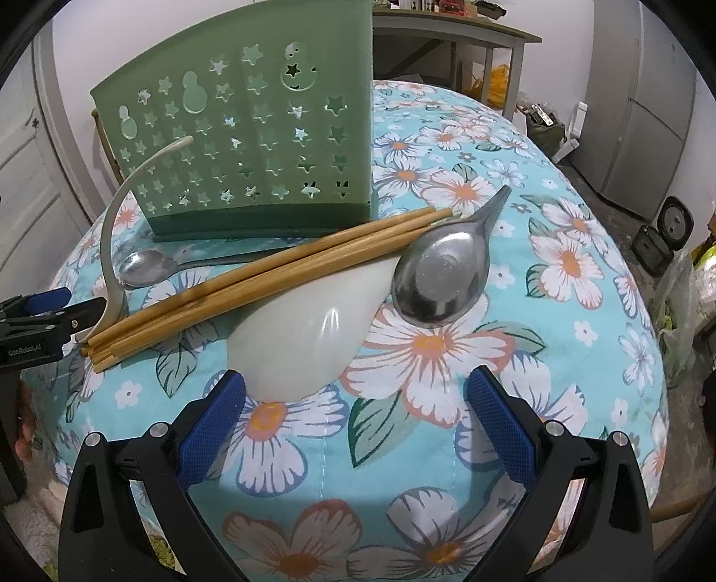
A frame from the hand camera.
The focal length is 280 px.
Quick one: depth of the point at (x=258, y=392) (inches)? Number only.
Answer:
4.4
Depth to the green utensil holder near (x=242, y=134), please. Give it in inches. Number only.
Answer:
5.1
Could you tell me how far apart the point at (x=410, y=378) and the green utensil holder near (x=242, y=134) really are (inches)? Number only.
Answer:
6.2
Check if the point at (x=385, y=272) is closer to camera than the point at (x=252, y=378).
Answer:
No.
Check the photo: how much farther is the point at (x=273, y=141) than the point at (x=410, y=378) (inches)? Number only.
Answer:
0.8
I need to know: is the point at (x=506, y=445) nearer the camera than the point at (x=294, y=317) is?
Answer:
Yes.
Please estimate how far the point at (x=385, y=272) lies from the point at (x=273, y=141). Give it in inches. Number only.
Answer:
3.9
